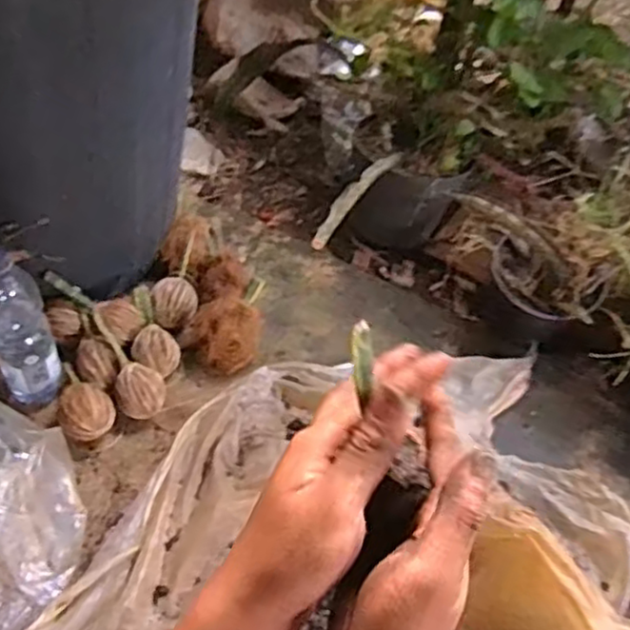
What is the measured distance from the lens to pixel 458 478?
315 mm

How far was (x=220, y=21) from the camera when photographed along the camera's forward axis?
1.304 meters

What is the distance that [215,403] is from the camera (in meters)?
0.851

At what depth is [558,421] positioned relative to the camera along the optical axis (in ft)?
3.101

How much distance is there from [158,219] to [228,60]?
0.527 m

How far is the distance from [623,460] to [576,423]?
0.073 m

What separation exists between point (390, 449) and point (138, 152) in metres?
0.583

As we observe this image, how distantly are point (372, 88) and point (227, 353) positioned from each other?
467mm

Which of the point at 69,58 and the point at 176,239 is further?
the point at 176,239

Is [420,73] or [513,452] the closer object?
[513,452]

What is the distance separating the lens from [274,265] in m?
1.063

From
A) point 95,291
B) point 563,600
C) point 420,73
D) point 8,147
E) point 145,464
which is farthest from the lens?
point 420,73

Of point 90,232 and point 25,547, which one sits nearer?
point 25,547

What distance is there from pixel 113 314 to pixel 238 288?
0.556 ft

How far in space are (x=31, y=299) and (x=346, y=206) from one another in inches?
17.80

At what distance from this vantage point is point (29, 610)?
63.4 cm

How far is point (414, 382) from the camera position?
1.207ft

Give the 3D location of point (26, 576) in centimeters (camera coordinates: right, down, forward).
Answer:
(-28.9, 26.1, 64.4)

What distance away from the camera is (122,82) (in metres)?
0.728

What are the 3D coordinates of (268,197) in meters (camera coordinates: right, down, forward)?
(-0.085, -0.195, 1.216)

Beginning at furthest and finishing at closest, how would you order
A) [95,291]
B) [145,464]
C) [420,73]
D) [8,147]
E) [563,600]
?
[420,73] > [95,291] > [145,464] > [8,147] > [563,600]

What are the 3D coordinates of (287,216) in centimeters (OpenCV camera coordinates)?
(-5.0, -15.6, 116.3)

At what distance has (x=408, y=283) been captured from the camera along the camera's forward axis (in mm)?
1089
